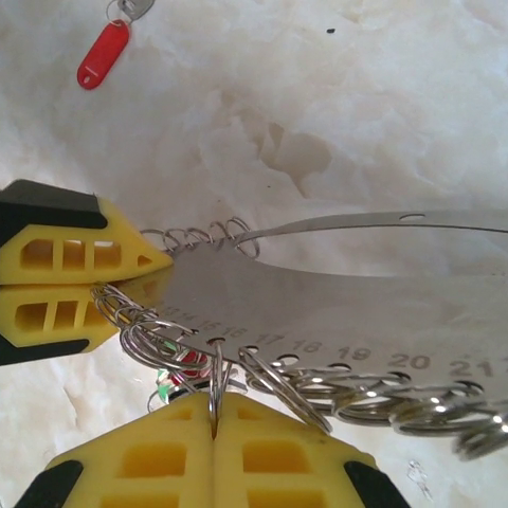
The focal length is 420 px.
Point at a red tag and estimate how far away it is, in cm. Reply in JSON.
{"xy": [103, 55], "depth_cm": 27.1}
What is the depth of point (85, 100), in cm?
27.6
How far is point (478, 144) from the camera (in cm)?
18.6
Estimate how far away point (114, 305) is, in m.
0.144
